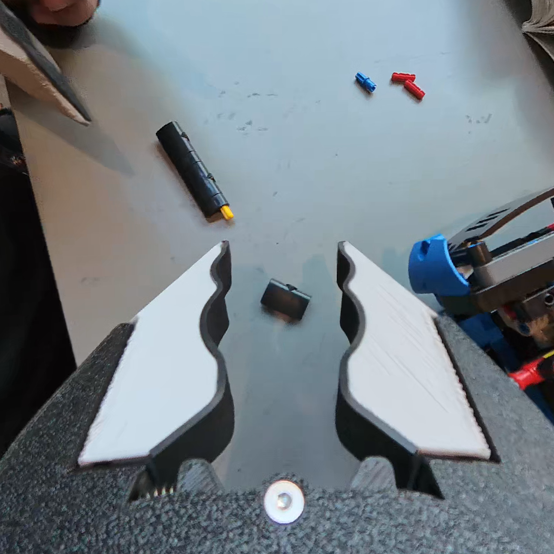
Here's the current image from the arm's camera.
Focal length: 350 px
[request] So how far away from us is the surface at (224,468) in this picture?
[reply] 0.168m
[request] How far does the camera sit from the surface at (90,34)?
[reply] 0.236m
[request] Need to know the nearer one: the surface at (210,428) or the surface at (430,284).
[reply] the surface at (210,428)
[request] Is the surface at (485,474) more distant from the camera than 0.04m? Return a boolean.
[reply] true
[request] Between the surface at (344,189) and the surface at (233,543), which is further from where the shot was taken?
[reply] the surface at (344,189)
